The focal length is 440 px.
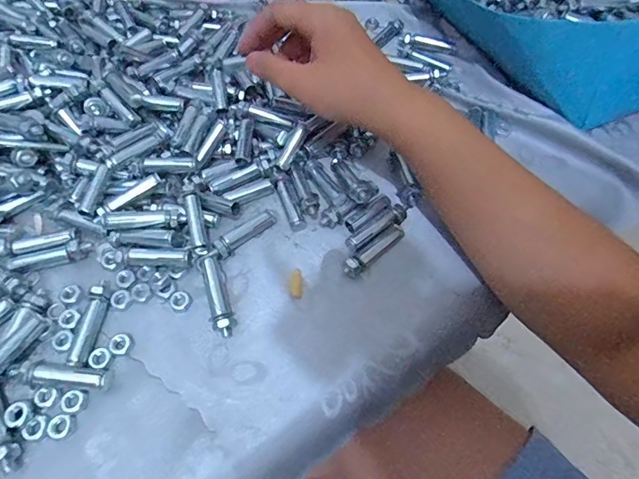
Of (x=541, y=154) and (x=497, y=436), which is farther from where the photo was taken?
(x=497, y=436)

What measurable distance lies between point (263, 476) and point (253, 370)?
56 millimetres

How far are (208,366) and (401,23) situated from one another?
376 millimetres

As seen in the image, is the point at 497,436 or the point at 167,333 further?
the point at 497,436

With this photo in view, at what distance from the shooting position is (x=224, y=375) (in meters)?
0.28

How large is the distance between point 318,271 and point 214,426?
0.382ft

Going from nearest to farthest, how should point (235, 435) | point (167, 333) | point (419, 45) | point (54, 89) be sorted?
point (235, 435) → point (167, 333) → point (54, 89) → point (419, 45)

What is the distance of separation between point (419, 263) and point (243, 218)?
0.439 feet

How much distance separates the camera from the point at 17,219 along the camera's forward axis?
325 millimetres

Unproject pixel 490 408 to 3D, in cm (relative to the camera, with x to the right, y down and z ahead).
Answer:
(16.4, 16.0, 44.8)

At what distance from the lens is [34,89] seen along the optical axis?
0.34 m

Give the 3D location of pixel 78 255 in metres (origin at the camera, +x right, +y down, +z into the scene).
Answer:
(-0.168, 0.010, 0.305)

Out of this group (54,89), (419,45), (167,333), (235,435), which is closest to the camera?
(235,435)

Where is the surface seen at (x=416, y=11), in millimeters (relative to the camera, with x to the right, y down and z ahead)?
(106, -251, 466)

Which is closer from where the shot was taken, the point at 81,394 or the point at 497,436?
the point at 81,394

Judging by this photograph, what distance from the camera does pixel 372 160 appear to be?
0.36 m

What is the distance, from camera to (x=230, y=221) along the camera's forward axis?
33.1cm

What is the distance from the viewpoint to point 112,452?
0.26 meters

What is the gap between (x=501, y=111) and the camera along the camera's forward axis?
1.259 ft

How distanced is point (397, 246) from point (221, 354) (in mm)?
142

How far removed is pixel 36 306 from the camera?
0.29 metres

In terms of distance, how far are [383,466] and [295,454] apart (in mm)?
187

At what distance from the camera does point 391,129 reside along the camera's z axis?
0.28 m
